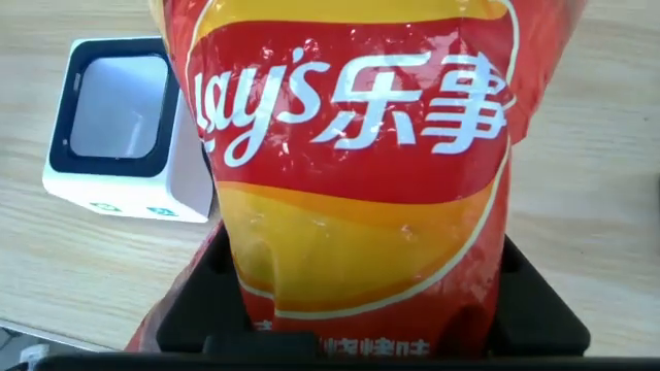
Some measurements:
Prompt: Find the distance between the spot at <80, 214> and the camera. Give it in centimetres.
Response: Maybe 25.2 cm.

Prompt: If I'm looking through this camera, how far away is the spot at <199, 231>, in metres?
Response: Somewhere near 0.237 m.

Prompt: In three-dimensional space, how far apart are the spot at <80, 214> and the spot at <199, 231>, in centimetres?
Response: 9.7 cm or so.

